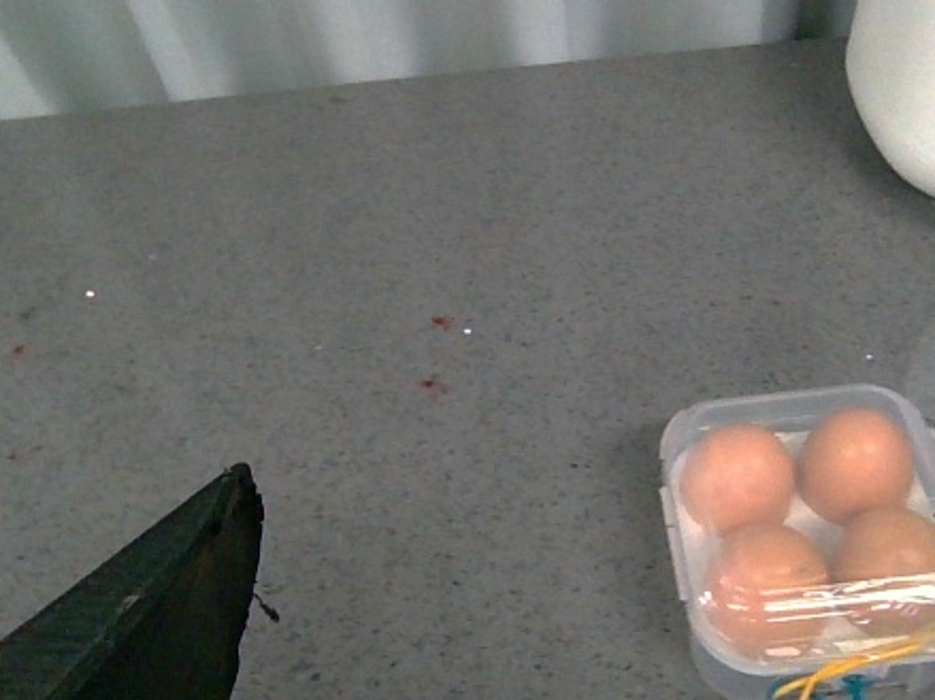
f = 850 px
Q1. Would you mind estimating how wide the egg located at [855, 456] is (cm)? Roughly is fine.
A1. 4

